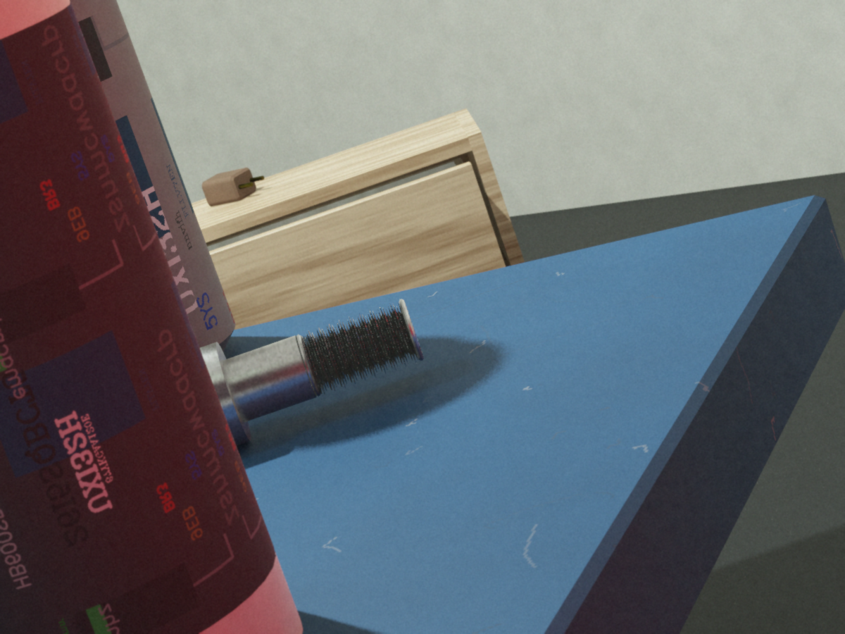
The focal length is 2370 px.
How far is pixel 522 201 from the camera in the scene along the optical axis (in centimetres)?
501.7

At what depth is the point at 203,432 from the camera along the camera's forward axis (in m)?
0.41

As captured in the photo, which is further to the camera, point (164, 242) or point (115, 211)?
point (164, 242)

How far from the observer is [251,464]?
54.4 centimetres

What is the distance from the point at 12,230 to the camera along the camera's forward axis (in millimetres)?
383

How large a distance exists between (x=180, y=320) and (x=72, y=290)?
2.8 cm

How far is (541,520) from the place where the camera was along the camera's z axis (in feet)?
1.46

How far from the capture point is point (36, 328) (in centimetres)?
38.6

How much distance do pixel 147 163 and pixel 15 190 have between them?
0.805 ft

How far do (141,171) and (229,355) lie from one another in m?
0.06

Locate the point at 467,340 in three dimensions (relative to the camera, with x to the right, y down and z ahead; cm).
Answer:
(1.1, 0.6, 58.5)

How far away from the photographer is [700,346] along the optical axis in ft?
1.69

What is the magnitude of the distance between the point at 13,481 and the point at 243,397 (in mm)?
167

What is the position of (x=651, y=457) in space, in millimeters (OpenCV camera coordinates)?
(44, 27, 459)

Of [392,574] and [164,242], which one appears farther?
[164,242]

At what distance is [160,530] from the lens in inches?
15.71

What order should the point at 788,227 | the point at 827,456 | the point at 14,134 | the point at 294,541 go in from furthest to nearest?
the point at 827,456, the point at 788,227, the point at 294,541, the point at 14,134

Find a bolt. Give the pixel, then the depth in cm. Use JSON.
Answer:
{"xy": [305, 366], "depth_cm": 55.4}
